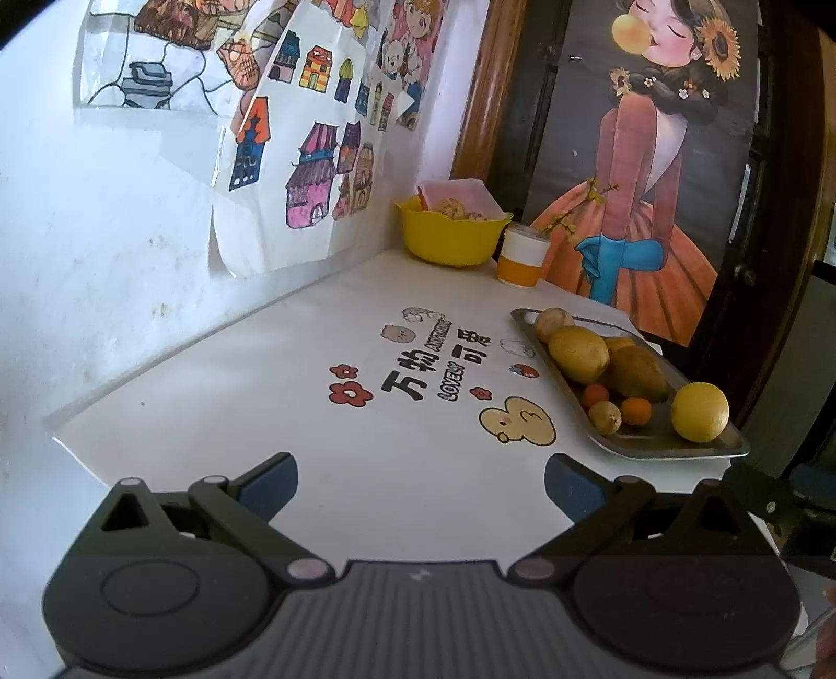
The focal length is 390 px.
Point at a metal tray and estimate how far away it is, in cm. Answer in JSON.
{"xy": [631, 437], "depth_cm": 28.4}
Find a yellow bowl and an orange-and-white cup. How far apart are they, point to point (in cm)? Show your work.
Yellow bowl: at (439, 239), depth ~ 60.2 cm
Orange-and-white cup: at (526, 246), depth ~ 60.8 cm
Gap across the image ~ 14.6 cm
Depth gap = 60.8 - 60.2 = 0.6 cm
Total distance = sqrt(gap across the image**2 + depth gap**2) = sqrt(14.6**2 + 0.6**2) = 14.6 cm
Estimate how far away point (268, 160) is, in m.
0.276
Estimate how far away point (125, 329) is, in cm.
19.5
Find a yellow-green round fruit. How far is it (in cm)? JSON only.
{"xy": [700, 406], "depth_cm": 26.6}
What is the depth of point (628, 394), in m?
0.331
